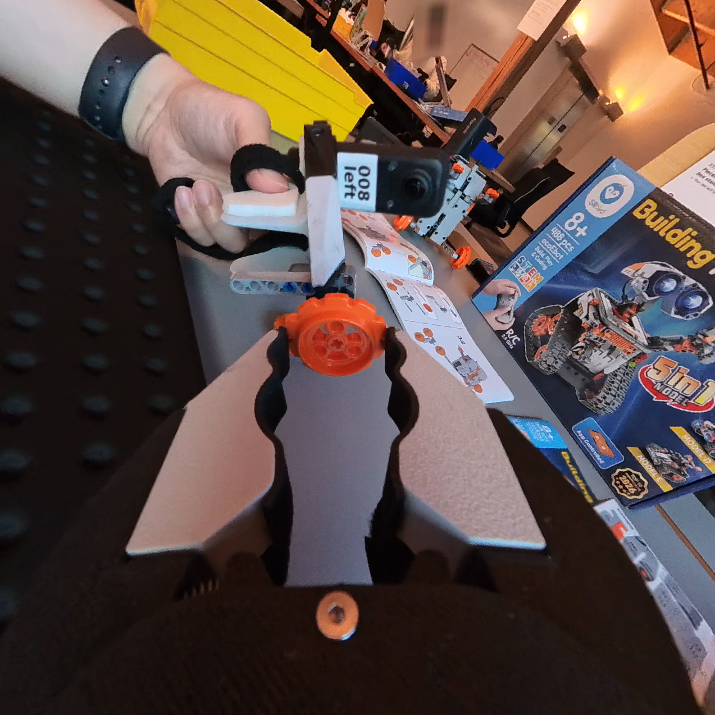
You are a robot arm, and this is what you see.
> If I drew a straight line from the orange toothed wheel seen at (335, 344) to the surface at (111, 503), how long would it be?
8.9 cm
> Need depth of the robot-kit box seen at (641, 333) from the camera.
39.0 cm
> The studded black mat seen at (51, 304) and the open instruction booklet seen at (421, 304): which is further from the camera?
the open instruction booklet
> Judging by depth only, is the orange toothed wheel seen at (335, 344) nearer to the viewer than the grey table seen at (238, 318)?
yes
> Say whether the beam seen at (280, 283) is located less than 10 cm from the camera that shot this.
no
